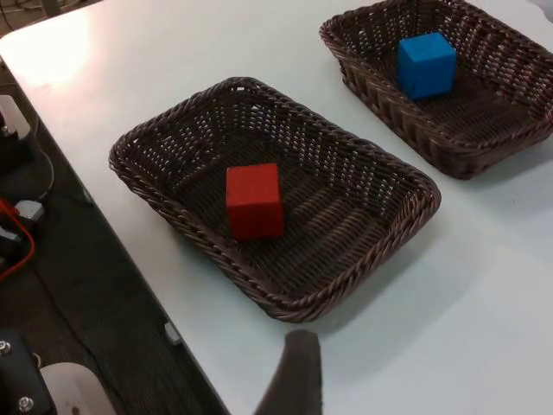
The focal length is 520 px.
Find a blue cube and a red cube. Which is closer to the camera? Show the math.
Blue cube: pixel (425, 65), depth ≈ 59.2 cm
Red cube: pixel (255, 201), depth ≈ 46.5 cm
Depths: 46.5 < 59.2
Answer: red cube
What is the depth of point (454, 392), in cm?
40.1
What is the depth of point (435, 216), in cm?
52.2
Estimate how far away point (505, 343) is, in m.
0.43
